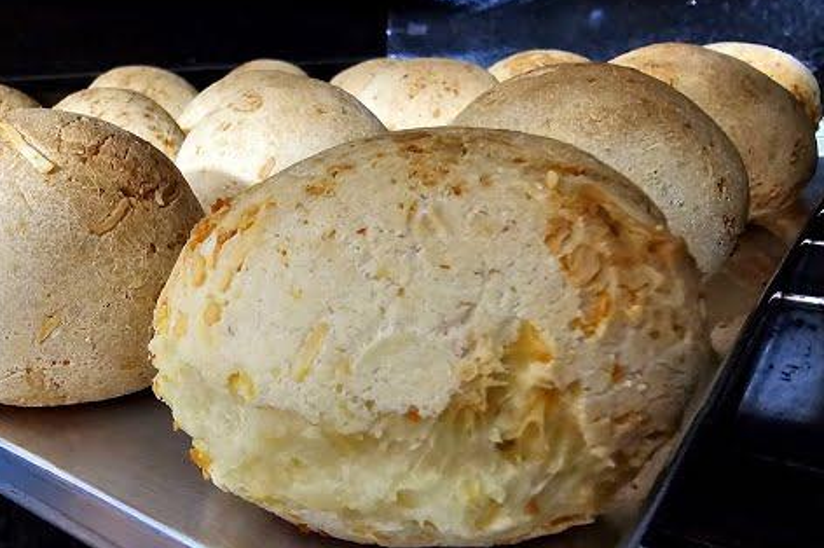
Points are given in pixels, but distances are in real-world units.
The point at 226,252 and the point at 260,295 sit about 1 cm from each other.
The round bread seen at 433,337 has a depth from the camera of 18 cm.
The point at 569,484 appears at a camera distance of 19 cm.
In camera coordinates, the point at 573,510 has a depth of 19 cm.
The point at 260,295 is at a depth of 19 cm.
